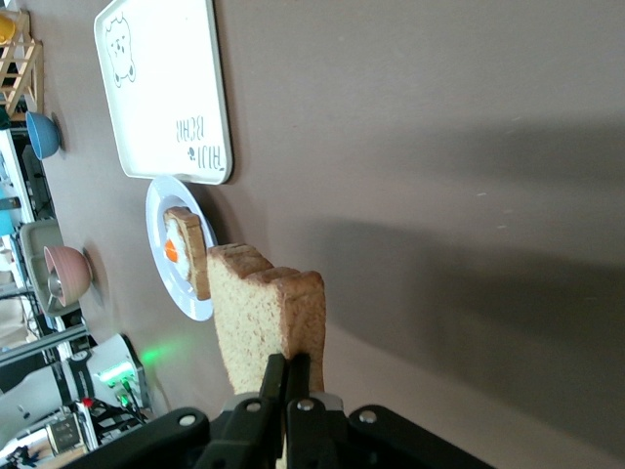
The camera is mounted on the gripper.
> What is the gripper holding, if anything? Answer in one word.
Bread
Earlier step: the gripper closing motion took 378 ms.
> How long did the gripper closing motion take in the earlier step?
The gripper closing motion took 378 ms.
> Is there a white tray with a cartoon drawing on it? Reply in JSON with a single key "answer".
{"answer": "yes"}
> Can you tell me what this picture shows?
A black gripper holds a slice of bread above a grayish table, near a plate with bread and a fried egg, a white tray, some bowls and another robot arm.
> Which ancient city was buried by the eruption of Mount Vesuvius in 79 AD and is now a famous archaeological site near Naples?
The city was Pompeii.
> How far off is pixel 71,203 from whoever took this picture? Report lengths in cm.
Pixel 71,203 sits about 121.4cm away.
